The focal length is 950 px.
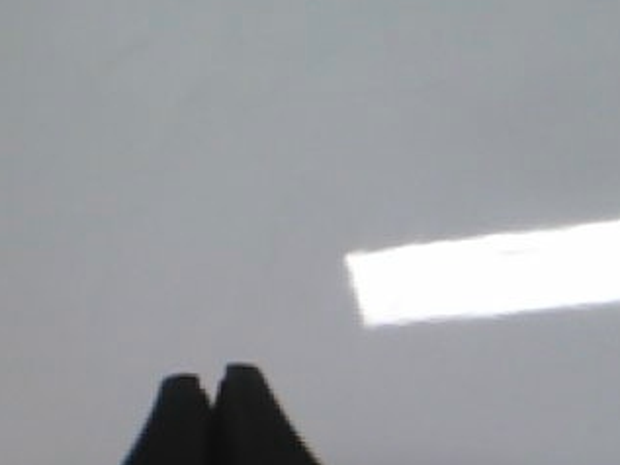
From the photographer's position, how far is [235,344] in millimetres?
318

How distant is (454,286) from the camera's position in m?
0.307

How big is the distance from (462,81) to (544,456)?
0.425 ft

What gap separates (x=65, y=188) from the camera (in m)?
0.365

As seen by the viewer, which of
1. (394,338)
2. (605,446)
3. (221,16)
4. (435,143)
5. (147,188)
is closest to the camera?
(605,446)

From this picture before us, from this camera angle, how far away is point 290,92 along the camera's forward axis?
1.169ft

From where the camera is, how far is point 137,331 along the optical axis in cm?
33.0

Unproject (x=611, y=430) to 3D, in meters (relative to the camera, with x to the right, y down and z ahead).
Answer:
(0.082, 0.054, 0.278)

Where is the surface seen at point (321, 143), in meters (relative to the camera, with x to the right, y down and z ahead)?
(0.004, -0.032, 0.343)

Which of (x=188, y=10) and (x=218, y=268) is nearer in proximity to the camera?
(x=218, y=268)

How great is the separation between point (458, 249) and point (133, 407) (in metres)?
0.118

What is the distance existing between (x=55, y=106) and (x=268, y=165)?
4.02 inches

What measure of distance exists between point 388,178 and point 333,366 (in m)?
0.068

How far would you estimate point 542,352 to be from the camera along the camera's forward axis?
0.956 ft

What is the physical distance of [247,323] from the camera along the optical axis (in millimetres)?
320

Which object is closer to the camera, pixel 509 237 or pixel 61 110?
pixel 509 237

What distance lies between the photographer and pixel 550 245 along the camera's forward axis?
305 mm

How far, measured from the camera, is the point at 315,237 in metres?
0.327

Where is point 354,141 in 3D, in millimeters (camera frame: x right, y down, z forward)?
(16, -32, 340)

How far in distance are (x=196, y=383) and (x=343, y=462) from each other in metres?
0.185

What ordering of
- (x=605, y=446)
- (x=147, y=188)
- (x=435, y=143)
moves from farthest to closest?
(x=147, y=188) → (x=435, y=143) → (x=605, y=446)

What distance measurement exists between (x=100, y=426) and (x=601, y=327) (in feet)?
0.526

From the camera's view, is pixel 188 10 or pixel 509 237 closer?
pixel 509 237
